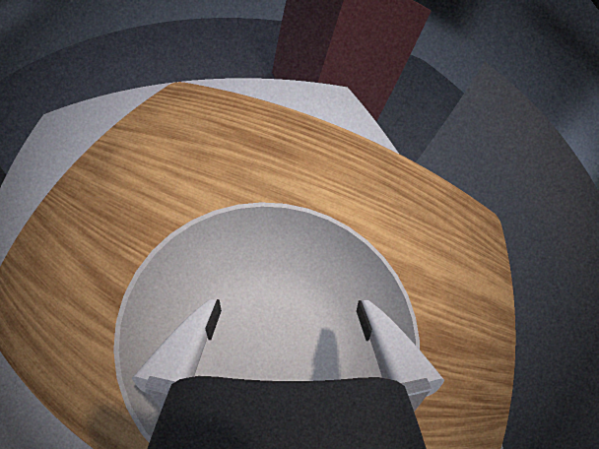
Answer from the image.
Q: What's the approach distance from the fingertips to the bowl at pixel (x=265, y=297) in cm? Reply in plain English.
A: Roughly 2.2 centimetres.
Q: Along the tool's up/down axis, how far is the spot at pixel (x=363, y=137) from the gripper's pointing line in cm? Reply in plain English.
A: A correction of 9.2 centimetres up.
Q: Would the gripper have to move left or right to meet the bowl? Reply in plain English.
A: Left, I think.
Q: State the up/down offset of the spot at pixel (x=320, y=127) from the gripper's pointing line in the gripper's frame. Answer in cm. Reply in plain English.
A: The spot at pixel (x=320, y=127) is 10.0 centimetres up.
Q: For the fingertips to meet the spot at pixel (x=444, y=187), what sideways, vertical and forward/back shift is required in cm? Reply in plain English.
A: 19.9 centimetres to the right, 4.2 centimetres up and 16.3 centimetres forward, relative to the hand.
